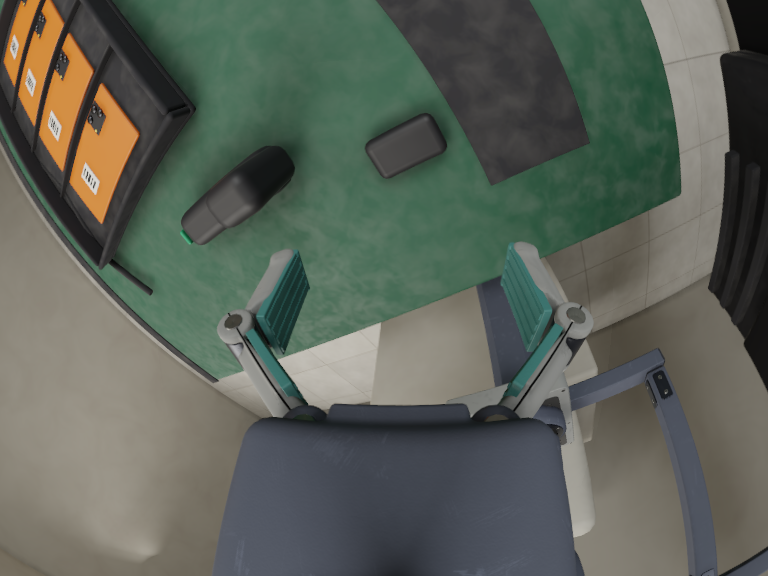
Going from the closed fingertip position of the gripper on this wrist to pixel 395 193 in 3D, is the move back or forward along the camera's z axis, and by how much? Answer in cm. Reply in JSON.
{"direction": "forward", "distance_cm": 26.9}

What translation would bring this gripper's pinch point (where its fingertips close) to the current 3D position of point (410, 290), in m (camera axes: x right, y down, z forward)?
(0.039, 0.016, 0.389)

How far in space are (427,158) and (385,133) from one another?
6.2 centimetres

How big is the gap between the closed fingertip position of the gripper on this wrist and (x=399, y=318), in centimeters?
110.1

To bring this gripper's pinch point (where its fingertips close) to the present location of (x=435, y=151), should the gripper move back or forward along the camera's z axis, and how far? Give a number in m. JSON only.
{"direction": "forward", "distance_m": 0.200}

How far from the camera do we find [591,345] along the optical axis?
1.562 metres

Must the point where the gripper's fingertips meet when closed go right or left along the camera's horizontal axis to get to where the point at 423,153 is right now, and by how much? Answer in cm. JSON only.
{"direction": "right", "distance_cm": 4.0}

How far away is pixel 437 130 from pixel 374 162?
91 millimetres

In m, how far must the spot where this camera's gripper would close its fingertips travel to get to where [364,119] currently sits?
0.292

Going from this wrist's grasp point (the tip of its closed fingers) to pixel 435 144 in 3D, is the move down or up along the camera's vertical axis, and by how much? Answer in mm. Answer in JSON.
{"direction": "up", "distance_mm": 167}

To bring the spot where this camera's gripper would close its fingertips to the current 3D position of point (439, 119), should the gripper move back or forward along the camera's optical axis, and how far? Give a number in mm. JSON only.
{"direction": "forward", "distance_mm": 192}

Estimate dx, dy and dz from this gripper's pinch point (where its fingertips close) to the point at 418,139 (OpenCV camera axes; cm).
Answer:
(3.3, -17.2, 19.1)

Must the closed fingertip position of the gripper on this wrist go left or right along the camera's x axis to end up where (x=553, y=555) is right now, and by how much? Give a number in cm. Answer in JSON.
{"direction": "right", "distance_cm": 2.0}

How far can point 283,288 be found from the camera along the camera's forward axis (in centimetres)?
11.5

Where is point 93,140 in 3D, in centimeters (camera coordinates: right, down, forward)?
(-56.6, -28.7, 31.0)

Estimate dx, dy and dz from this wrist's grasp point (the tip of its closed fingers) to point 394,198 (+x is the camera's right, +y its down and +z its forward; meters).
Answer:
(0.006, -0.119, 0.275)

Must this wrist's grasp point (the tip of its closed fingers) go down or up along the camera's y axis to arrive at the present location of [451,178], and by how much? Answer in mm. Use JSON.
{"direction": "up", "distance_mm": 142}

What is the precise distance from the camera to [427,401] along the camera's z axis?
33.88 inches

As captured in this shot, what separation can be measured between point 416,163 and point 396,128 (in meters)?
0.053

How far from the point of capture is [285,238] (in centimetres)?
47.2
